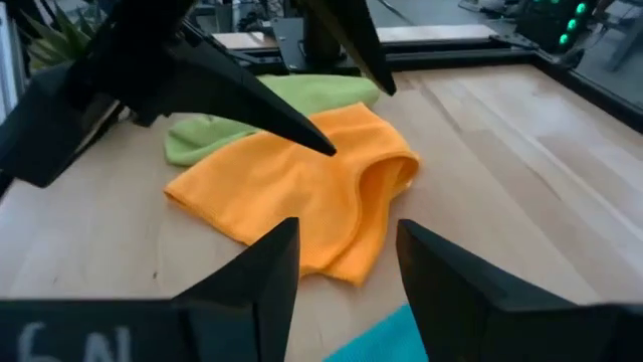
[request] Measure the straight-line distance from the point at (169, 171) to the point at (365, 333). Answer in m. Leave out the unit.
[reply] 0.242
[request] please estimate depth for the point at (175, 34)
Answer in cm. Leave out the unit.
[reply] 11.6
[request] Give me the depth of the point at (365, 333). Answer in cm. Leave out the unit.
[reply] 21.7
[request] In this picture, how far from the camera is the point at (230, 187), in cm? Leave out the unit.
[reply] 30.1
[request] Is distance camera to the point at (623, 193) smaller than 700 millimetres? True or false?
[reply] true
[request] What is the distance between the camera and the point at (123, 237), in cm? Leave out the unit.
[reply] 26.8
